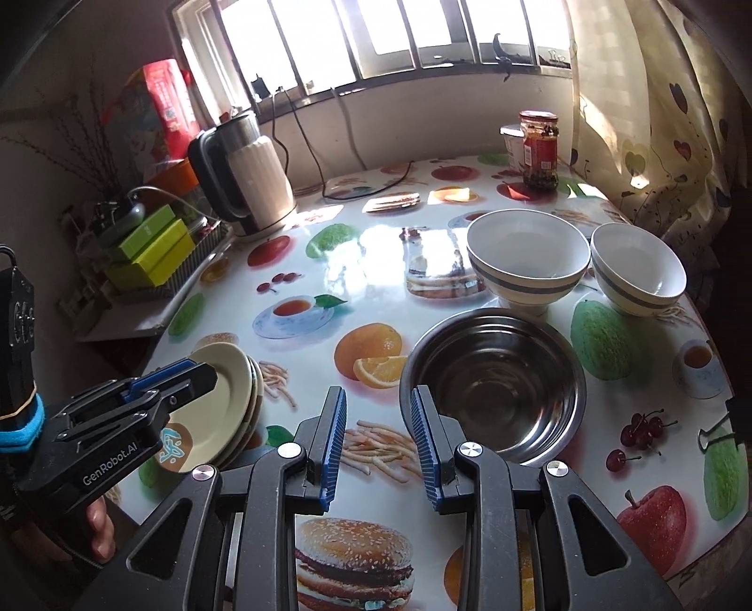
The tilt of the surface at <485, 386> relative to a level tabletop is 15°.
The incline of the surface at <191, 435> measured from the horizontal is 5°.
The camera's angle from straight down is 47°.
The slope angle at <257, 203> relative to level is 88°.
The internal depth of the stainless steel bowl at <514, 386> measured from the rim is 1.4 inches.
